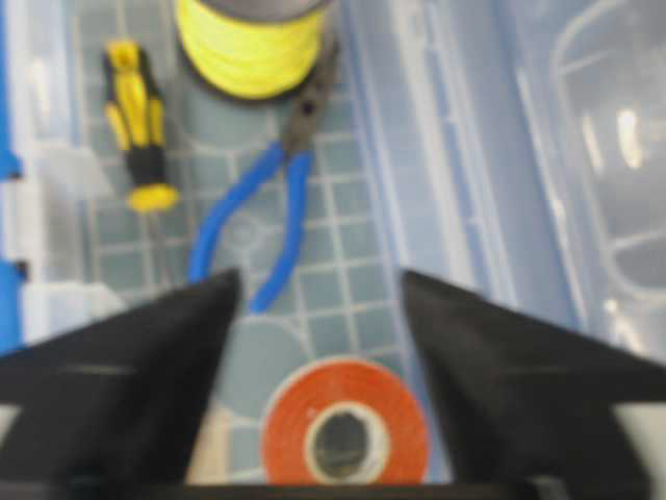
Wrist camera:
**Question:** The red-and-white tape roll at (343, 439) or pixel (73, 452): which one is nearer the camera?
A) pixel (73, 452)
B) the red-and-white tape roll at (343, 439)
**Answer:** A

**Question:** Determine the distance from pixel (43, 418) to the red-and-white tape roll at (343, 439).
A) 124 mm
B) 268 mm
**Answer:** B

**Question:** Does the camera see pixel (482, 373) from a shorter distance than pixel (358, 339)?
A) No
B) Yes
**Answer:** B

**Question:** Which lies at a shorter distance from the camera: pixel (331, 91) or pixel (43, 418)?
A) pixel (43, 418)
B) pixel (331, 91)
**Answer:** A

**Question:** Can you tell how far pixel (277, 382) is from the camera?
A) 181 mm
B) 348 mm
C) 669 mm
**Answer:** B

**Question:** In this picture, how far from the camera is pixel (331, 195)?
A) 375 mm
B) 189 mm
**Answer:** A

